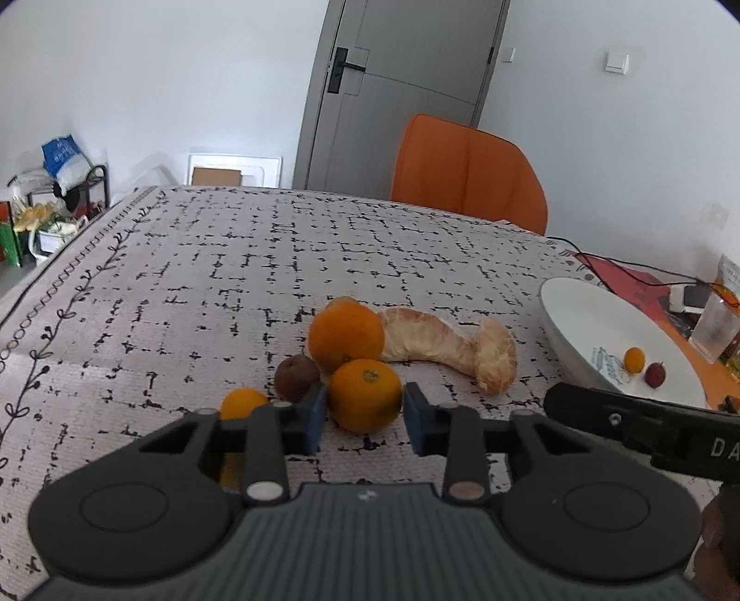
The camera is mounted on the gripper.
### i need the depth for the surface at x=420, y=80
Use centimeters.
139.1

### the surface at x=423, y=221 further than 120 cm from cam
Nope.

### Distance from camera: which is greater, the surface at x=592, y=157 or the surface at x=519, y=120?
surface at x=519, y=120

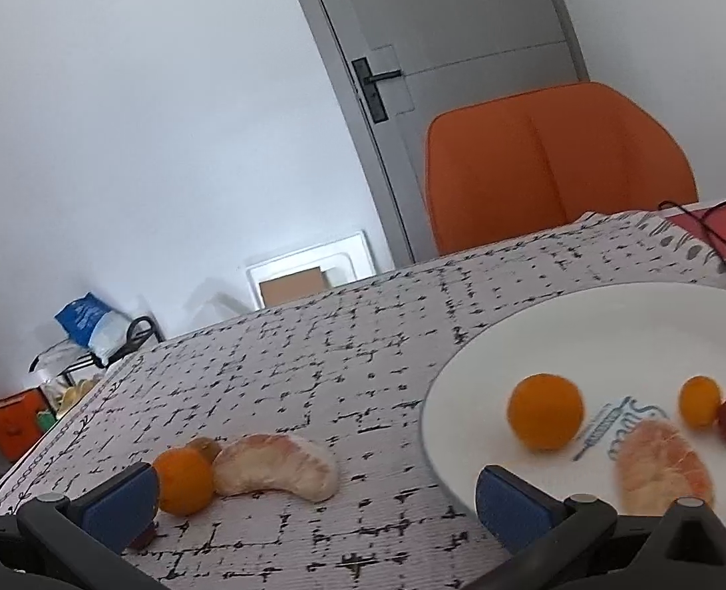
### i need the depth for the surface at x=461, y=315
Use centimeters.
39.3

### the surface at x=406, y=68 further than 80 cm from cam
Yep.

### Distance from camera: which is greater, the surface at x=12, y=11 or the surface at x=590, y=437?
surface at x=12, y=11

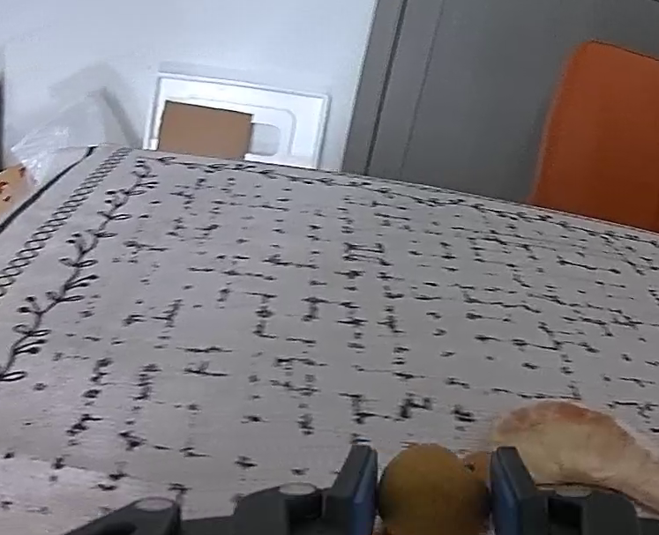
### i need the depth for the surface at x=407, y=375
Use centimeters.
29.1

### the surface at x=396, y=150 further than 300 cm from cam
Nope.

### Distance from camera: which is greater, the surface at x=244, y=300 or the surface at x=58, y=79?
surface at x=58, y=79

